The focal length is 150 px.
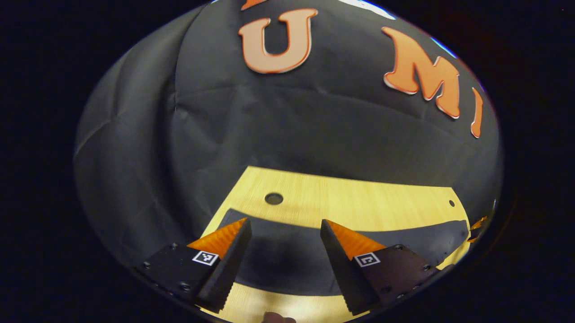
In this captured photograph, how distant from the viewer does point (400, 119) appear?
13.83 inches

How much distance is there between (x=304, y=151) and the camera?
1.807 ft

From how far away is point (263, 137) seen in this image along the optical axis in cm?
56.2

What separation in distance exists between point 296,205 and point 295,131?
0.29m

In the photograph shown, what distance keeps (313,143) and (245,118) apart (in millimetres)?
292

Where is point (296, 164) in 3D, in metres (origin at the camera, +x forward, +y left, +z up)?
(0.601, -0.040, -0.001)

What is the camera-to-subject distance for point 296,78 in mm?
388

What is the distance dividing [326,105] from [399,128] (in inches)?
10.85

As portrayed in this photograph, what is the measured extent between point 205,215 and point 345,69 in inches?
38.45

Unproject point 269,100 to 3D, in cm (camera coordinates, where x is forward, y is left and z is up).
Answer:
(46.5, 6.4, 26.0)

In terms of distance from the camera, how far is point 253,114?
20.24 inches

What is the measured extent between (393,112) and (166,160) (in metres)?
0.92

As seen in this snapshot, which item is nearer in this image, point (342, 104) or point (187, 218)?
point (342, 104)

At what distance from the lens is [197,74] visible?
1.276 feet

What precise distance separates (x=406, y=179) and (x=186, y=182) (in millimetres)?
1053

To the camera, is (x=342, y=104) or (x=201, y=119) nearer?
(x=342, y=104)

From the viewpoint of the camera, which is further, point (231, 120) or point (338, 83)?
point (231, 120)

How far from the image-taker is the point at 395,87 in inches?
11.55

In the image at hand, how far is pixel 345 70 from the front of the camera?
32.1 centimetres

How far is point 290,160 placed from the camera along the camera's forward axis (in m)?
0.59

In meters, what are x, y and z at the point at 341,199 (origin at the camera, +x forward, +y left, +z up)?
(0.459, -0.188, -0.138)
